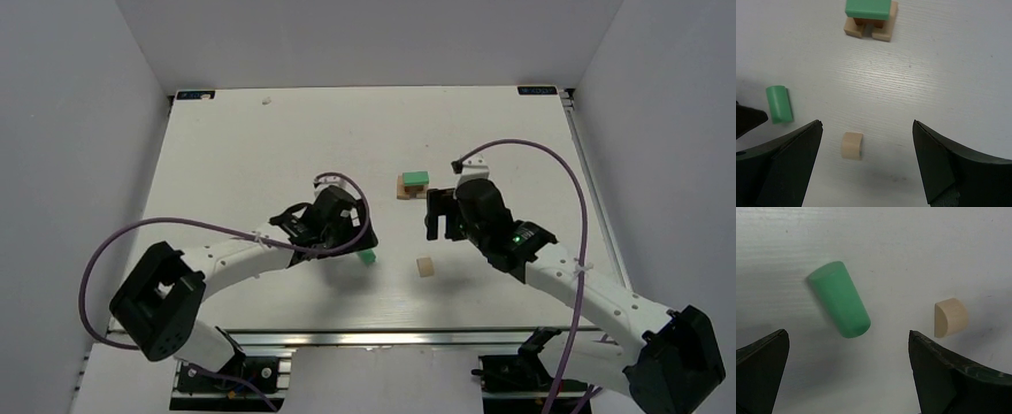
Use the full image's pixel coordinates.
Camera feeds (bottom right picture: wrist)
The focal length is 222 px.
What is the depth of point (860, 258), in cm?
19.7
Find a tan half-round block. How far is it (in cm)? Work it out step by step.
Position in the image: (951, 317)
Edge pixels: (951, 298), (951, 334)
Apparent span = 334 − 298 = 36 px
Physical span ≈ 4.2 cm
Distance = focal length × physical span ÷ apparent span = 222 × 4.2 ÷ 36 = 25.9 cm
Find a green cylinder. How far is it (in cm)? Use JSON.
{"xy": [839, 306], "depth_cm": 17.5}
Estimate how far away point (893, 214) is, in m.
0.197
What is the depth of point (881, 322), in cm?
22.8
